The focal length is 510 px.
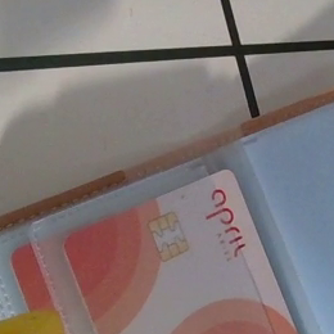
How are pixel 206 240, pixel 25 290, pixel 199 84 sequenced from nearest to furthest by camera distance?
pixel 25 290
pixel 206 240
pixel 199 84

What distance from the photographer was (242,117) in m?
0.170

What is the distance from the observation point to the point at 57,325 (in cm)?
9.1

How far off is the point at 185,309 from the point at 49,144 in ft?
0.189

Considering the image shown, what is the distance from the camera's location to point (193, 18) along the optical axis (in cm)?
17.0

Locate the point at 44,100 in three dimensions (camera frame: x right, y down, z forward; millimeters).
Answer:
(-34, -18, 143)

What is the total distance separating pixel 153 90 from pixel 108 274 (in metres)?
0.060

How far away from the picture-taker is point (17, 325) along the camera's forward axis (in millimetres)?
86

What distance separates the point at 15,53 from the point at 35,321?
82 mm

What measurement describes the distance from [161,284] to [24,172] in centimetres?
4.7

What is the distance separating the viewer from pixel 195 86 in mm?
165

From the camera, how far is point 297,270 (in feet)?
0.506

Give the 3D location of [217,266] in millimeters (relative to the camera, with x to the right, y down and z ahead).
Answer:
(14, 27, 141)

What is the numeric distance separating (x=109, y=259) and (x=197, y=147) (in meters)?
0.049

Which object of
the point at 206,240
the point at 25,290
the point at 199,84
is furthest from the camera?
the point at 199,84

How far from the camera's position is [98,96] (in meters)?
0.150

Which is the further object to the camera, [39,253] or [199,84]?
[199,84]

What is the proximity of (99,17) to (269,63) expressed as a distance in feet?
0.206

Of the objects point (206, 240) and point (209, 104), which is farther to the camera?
point (209, 104)

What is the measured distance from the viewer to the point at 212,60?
170 mm

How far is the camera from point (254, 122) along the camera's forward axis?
0.552ft

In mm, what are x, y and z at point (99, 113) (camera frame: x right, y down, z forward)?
(-19, -16, 149)

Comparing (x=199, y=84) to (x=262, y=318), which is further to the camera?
(x=199, y=84)
